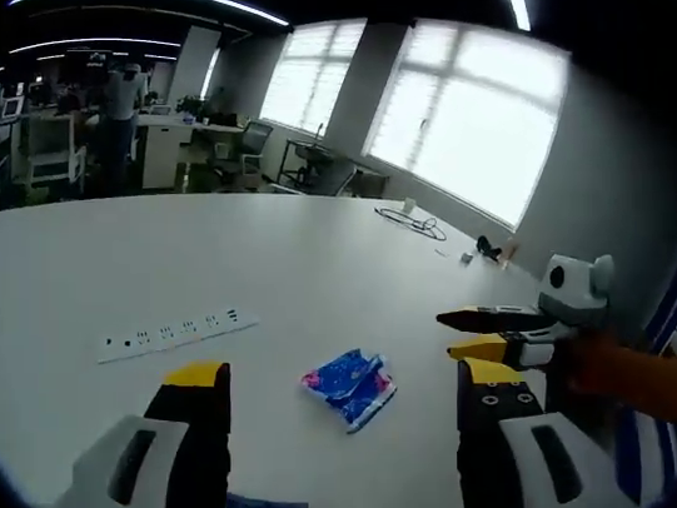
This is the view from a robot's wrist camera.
Please report the distance between the lens and the spot at pixel <501, 119>. In metres, please. Use a full sentence.
The estimated depth of the spot at pixel <501, 119> from the camera is 1.74 m.

Less than 6 m between the lens and the spot at pixel <384, 132>? Answer yes or no.
yes

what is distance of the spot at pixel <422, 68> to the camera
In metres, please. Use a full sentence.
In this image, the depth of the spot at pixel <422, 68> is roughly 2.11 m.

Could you estimate how far the spot at pixel <138, 288> is from the camera in metres? Use a full sentence.
In this image, the depth of the spot at pixel <138, 288> is roughly 0.38 m.

